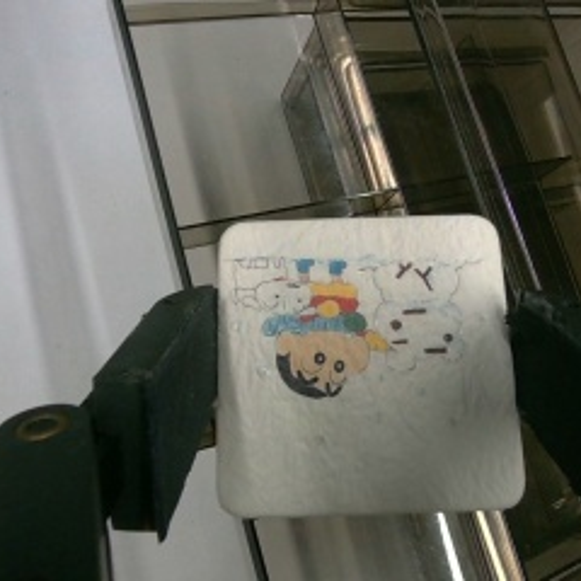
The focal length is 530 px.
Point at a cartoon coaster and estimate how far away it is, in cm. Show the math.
Position in the image: (366, 417)
Edges: (363, 218), (372, 511)
Apparent span = √((372 − 363)² + (511 − 218)²) = 293 px
Actual span ≈ 5.0 cm
Depth = focal length × actual span ÷ apparent span = 530 × 5.0 ÷ 293 = 9.0 cm
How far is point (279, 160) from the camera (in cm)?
23.8
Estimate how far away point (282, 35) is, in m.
0.255
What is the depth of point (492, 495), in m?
0.088
